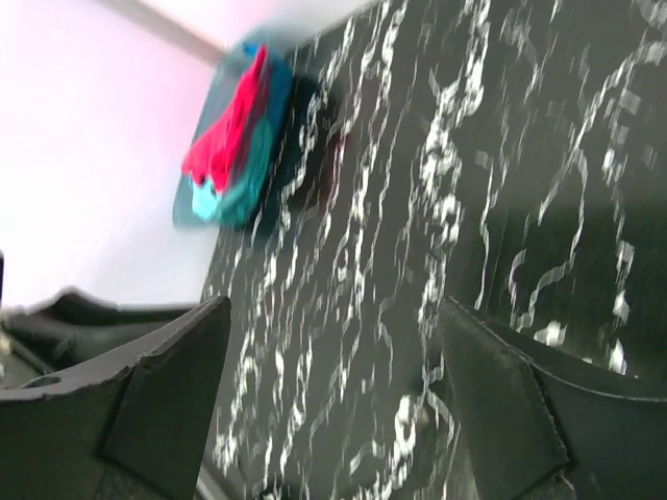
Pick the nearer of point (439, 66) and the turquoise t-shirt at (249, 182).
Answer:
Point (439, 66).
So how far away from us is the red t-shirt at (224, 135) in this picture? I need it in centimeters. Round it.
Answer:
It's 62 cm away.
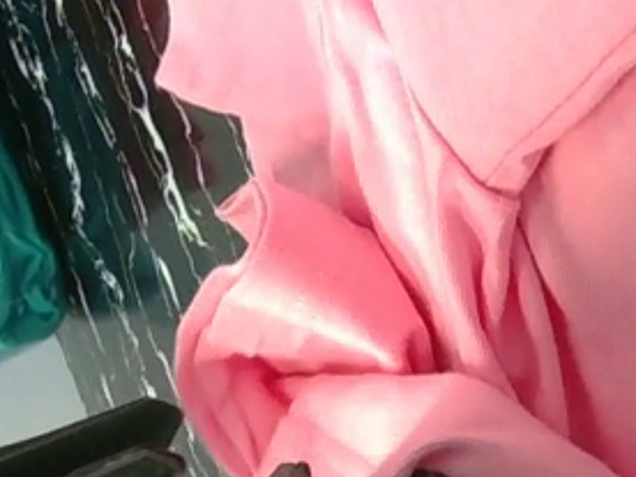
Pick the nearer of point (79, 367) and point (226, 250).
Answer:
Point (226, 250).
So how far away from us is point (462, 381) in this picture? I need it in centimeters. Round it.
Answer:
It's 17 cm away.
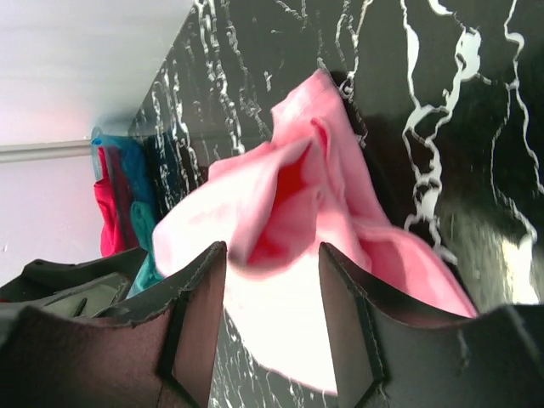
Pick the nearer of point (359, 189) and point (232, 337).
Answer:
Point (359, 189).
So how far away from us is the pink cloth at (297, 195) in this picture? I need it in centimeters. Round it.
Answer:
It's 18 cm away.
